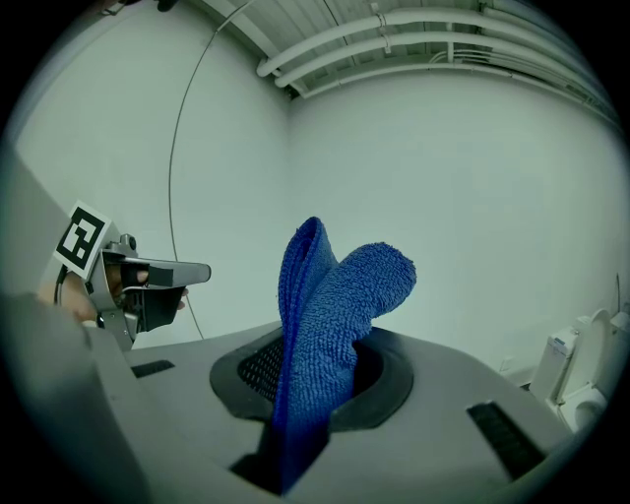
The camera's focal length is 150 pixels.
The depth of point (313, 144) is 100.6 centimetres.
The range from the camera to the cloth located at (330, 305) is 6.6 centimetres.
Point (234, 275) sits 66.5 centimetres from the camera.
